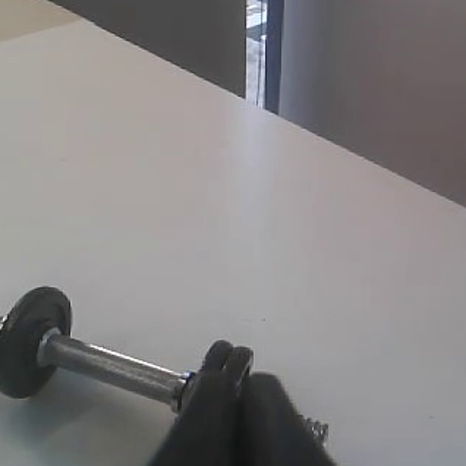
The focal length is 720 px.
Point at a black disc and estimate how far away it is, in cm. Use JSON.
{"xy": [43, 309], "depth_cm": 58.7}
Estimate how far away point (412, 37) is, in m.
1.43
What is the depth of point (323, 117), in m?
1.70
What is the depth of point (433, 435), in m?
0.56
